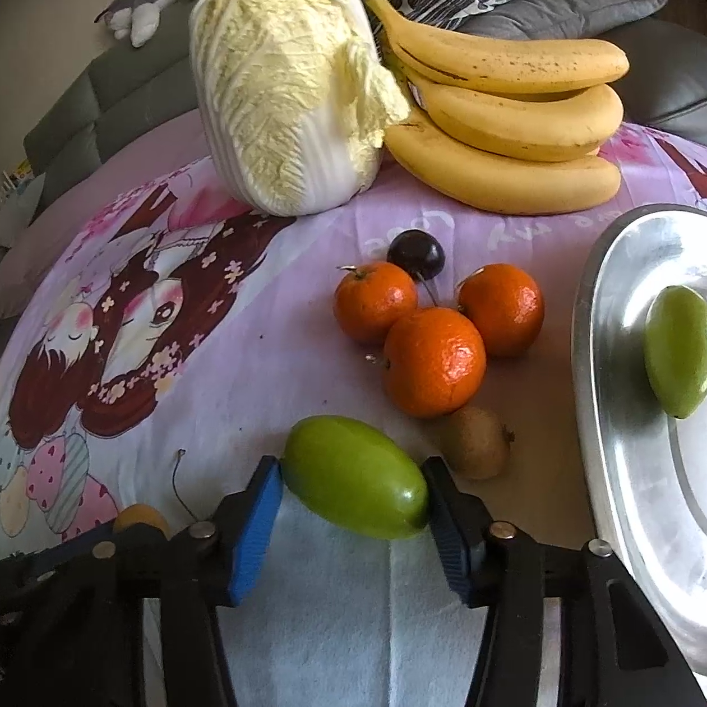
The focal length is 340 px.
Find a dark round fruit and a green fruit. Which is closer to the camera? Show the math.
Dark round fruit: at (414, 250), depth ~ 15.4 cm
Green fruit: at (342, 467), depth ~ 10.3 cm
Comparison: 10.3 < 15.4
Answer: green fruit
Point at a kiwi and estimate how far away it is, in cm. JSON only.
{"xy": [474, 437], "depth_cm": 10.5}
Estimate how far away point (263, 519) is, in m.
0.095
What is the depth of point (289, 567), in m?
0.116
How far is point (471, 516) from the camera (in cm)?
8.3
